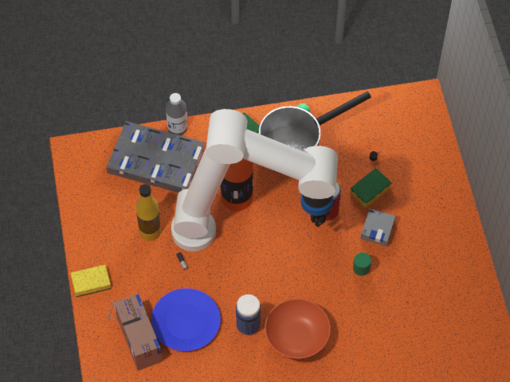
**What's the camera depth reading for the box seen at (138,332), in m? Roughly is fine.**
3.8

**How far off is the bottle seen at (147,215) from whoever took this picture, in m? Roughly is fine.**
3.9

**how far apart the bottle seen at (147,215) and the spot at (139,130)
Give it in m. Roughly is fine.**
0.4

**Looking at this photo, is the spot at (111,27) or the book seen at (154,157) farther from where the picture was taken?**
spot at (111,27)

**Kindly provide the distance between the bowl seen at (297,328) and the spot at (78,267). Give it in m. Roughly is fine.**
0.6

